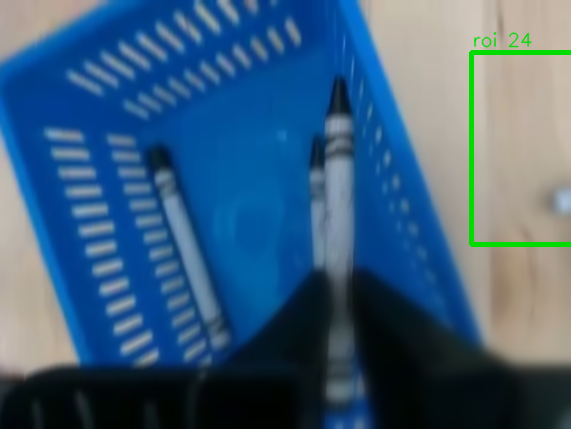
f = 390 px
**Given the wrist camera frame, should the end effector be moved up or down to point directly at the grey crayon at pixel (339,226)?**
up

